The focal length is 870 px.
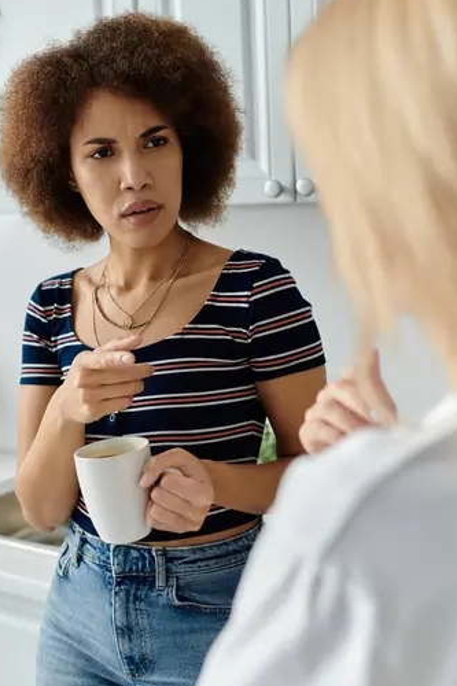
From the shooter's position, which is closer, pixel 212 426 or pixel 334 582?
pixel 334 582

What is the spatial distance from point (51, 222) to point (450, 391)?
0.77 m

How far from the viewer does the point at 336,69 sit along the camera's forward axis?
1.27 ft

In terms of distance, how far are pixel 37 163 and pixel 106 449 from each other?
14.7 inches

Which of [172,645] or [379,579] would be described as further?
[172,645]

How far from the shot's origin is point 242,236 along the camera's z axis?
1705mm

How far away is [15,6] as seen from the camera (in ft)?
5.13

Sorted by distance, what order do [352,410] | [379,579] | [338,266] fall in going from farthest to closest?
[352,410] → [338,266] → [379,579]

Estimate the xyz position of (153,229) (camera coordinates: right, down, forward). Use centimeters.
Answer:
(-8, -12, 93)

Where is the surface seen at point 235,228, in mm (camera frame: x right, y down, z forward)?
(13, -224, 1708)

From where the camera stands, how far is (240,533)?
94 centimetres

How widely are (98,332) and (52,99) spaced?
0.26m

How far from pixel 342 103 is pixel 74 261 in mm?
1539

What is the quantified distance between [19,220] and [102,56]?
104 centimetres

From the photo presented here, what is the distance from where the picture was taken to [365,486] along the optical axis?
14.1 inches

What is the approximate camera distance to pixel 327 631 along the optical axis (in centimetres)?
37

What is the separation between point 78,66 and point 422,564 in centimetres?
75

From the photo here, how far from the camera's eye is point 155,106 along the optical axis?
94 cm

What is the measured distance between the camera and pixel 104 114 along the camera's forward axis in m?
0.94

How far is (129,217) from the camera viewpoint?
0.93 m

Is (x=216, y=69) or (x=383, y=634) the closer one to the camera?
(x=383, y=634)

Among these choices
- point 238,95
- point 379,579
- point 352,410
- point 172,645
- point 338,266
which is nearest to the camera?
point 379,579

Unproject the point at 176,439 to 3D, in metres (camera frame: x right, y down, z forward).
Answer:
(-0.06, 0.10, 0.92)
